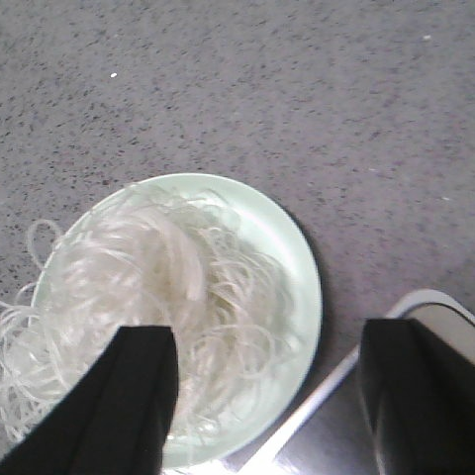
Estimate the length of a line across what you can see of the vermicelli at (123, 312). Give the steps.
True size ~ 19.4 cm
Edges: (1, 313), (282, 312)
Size in pixels = sqrt((282 - 1)**2 + (313 - 312)**2) = 281 px
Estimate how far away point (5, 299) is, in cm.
34.0
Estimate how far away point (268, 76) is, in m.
0.375
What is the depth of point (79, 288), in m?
0.281
